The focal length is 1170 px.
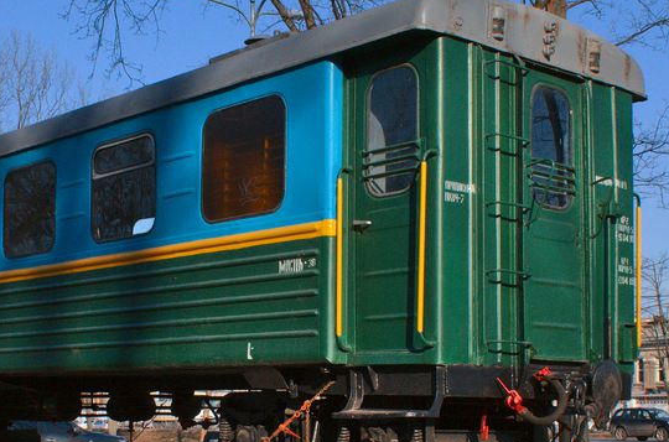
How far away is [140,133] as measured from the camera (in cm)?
878

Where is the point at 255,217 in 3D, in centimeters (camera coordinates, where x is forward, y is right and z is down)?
(775, -52, -2)

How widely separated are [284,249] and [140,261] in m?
1.57

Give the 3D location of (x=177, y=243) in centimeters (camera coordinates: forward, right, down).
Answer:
(827, -111, 16)

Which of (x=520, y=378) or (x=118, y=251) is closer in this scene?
(x=520, y=378)

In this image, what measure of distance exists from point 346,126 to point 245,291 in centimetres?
127

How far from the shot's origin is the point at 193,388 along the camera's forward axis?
9.45 meters

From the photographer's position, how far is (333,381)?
7423mm

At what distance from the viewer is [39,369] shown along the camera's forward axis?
9559mm

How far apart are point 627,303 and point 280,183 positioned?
8.68 ft

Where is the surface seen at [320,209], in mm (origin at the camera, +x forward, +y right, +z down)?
(7346, -91, -67)

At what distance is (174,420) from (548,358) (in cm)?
568

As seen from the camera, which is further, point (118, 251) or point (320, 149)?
point (118, 251)

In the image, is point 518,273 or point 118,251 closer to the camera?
point 518,273

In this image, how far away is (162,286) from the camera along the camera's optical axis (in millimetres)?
8397

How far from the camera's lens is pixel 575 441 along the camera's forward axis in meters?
8.08

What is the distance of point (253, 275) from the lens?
7.71 meters

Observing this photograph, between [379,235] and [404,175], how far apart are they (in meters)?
0.40

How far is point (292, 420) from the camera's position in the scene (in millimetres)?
7514

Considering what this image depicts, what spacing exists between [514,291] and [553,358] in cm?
57

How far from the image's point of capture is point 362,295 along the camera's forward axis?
7.34m
